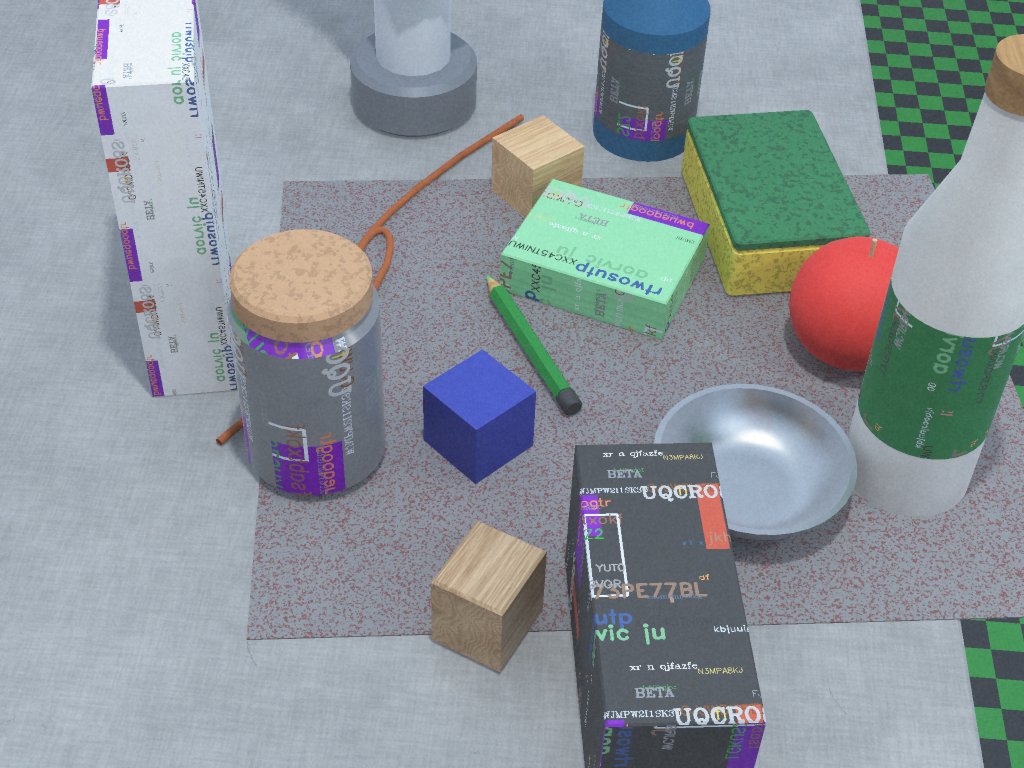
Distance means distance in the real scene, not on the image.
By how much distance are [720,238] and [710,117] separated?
88 mm

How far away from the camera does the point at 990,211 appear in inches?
23.46

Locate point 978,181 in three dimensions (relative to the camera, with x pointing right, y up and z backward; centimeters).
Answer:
(18.2, 7.9, -59.4)

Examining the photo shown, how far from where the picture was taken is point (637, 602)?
572mm

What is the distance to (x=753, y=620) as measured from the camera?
0.664m

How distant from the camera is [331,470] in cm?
68.9

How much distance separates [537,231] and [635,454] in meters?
0.215

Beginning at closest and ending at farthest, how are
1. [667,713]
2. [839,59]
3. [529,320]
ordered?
1. [667,713]
2. [529,320]
3. [839,59]

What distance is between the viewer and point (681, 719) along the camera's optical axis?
0.536 m

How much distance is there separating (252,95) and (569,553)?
0.413m

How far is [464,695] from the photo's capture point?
0.633 m

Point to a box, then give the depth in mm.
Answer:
(604, 258), 792 mm

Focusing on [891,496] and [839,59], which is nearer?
[891,496]

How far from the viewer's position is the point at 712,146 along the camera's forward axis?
0.843 m

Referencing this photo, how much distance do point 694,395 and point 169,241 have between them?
0.835 ft

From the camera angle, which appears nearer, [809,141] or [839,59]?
[809,141]

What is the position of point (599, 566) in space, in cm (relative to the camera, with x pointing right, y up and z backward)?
(3.4, -7.0, -58.3)

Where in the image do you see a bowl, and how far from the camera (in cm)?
(768, 457), 72.6 cm

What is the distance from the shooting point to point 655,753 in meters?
0.548
